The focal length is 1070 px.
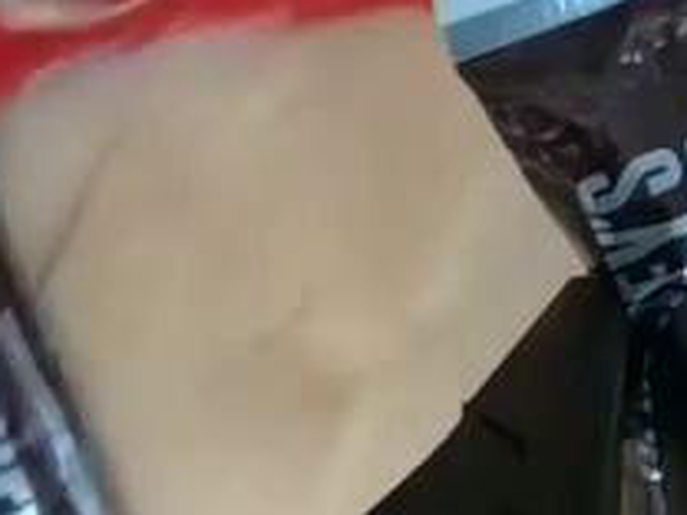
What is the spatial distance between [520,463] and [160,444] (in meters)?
0.096

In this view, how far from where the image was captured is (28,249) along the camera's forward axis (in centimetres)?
15.4

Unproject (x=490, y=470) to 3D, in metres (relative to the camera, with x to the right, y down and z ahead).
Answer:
(0.009, 0.013, 0.069)

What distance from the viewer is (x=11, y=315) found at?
150 mm

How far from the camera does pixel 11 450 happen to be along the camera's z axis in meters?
0.149

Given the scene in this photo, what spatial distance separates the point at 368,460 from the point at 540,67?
0.264 ft

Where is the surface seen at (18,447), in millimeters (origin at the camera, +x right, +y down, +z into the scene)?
(-40, 23, 150)

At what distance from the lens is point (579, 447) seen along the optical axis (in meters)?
0.071

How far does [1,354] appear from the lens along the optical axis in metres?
0.149

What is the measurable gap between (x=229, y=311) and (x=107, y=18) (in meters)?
0.043

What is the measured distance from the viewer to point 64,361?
6.15 inches

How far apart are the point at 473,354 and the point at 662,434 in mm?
59

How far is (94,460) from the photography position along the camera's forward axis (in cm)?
15.8

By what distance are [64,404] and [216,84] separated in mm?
46

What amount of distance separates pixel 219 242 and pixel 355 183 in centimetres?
2.0

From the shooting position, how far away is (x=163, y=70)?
0.487 feet

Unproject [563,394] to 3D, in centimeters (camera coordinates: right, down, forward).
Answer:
(1.6, 1.0, 7.8)

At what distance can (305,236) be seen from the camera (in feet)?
0.498

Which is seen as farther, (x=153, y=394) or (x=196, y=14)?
(x=153, y=394)
